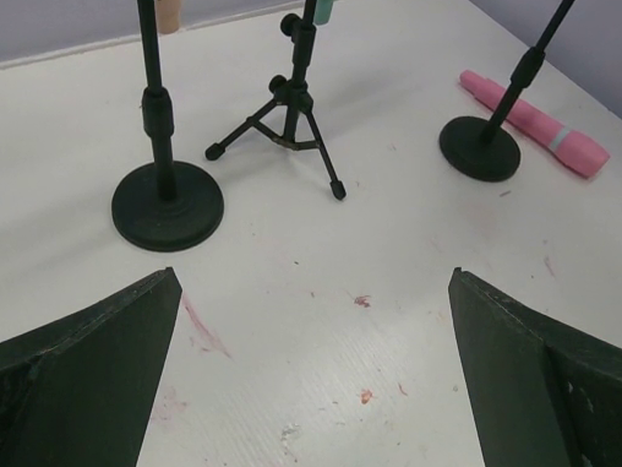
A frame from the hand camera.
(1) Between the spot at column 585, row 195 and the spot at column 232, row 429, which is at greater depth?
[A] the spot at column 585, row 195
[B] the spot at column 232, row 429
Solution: [A]
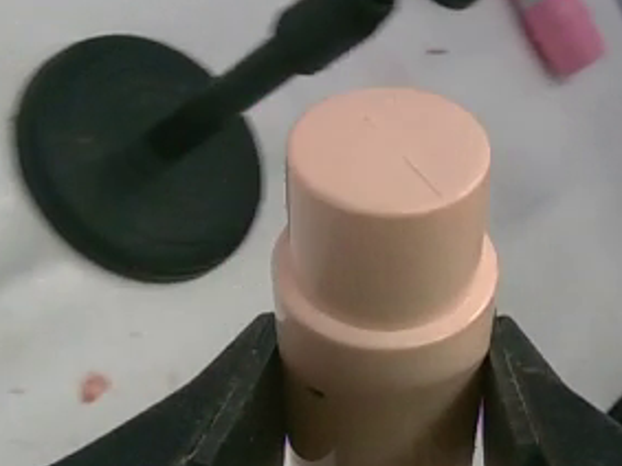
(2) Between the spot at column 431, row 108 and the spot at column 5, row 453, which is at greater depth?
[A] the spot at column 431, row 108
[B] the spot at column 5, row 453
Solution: [B]
